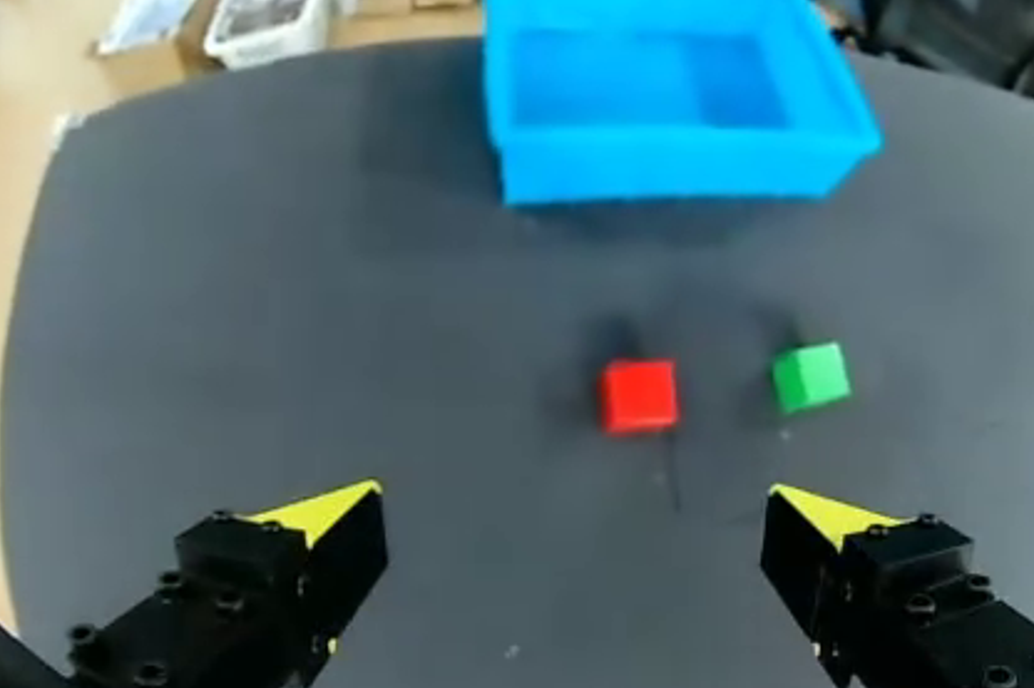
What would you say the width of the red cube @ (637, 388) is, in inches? Somewhere near 1.3 in.
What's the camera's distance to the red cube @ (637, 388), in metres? About 0.244 m from the camera.
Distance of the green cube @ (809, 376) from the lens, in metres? Close to 0.257 m.
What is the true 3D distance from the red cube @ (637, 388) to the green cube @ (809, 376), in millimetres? Around 96 mm.
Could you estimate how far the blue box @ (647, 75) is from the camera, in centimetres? 35.0 cm or so.
